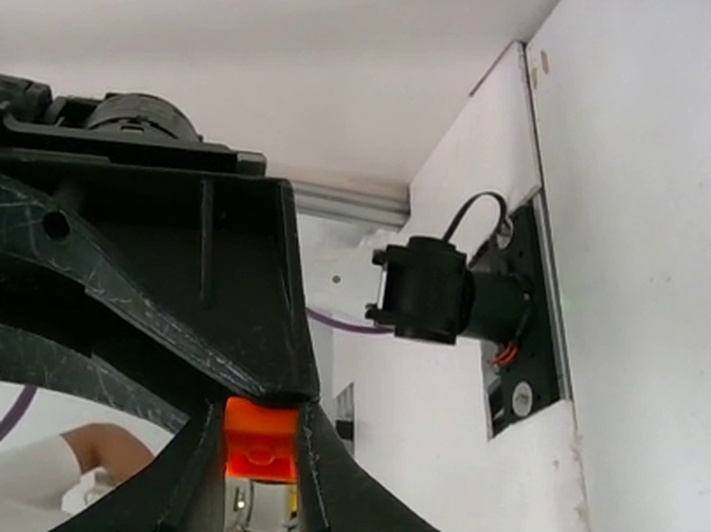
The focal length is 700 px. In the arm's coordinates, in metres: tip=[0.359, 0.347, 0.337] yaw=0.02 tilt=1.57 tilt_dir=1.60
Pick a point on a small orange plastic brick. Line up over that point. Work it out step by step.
Small orange plastic brick: at (258, 431)
Spot straight below the gripper: (263, 415)
Error right in the image ≈ 0.000 m
Error up in the image ≈ -0.004 m
Image right, in the arm's axes = (cos(yaw), sin(yaw)) = (cos(0.02), sin(0.02)) = (1.000, 0.020)
Image up, in the arm's axes = (-sin(yaw), cos(yaw)) = (-0.020, 1.000)
Move = error right × image right + error up × image up = 0.000 × (1.000, 0.020) + (-0.004) × (-0.020, 1.000) = (0.000, -0.004) m
Goal = tip + move = (0.359, 0.347) + (0.000, -0.004) = (0.359, 0.343) m
Length of the move = √(0.000² + (-0.004)²) = 0.004 m
Lined up before moving (within 0.02 m)? 0.004 < 0.02, so yes
